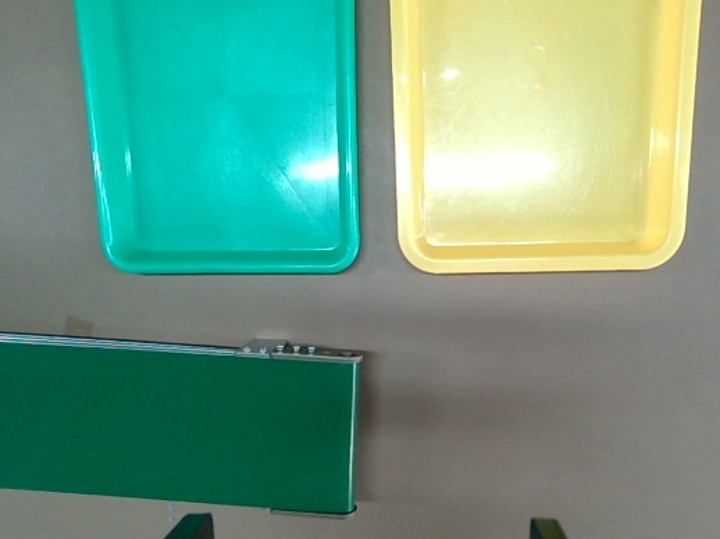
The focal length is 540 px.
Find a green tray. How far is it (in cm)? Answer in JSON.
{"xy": [221, 100], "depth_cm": 51.2}
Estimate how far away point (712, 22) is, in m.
0.480
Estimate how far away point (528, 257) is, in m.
0.508
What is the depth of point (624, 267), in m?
0.505
